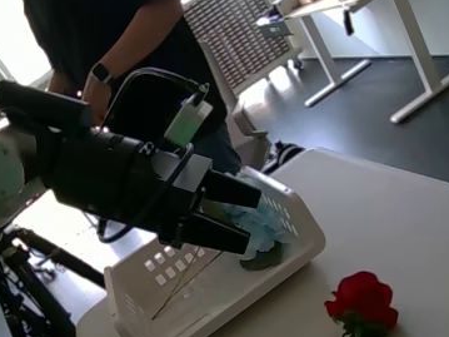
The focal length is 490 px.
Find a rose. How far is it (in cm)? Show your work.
Location: (363, 297)
Endpoints: (325, 302), (390, 300)
Apparent size = sqrt((390 - 325)**2 + (302 - 300)**2) = 65 px
Physical size ~ 7.9 cm
Depth = focal length * physical size / apparent size = 490 * 7.9 / 65 = 59.6 cm
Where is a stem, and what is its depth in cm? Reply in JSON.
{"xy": [357, 336], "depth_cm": 59.0}
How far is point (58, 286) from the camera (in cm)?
355.7
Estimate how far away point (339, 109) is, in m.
3.314
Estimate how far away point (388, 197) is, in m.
0.857
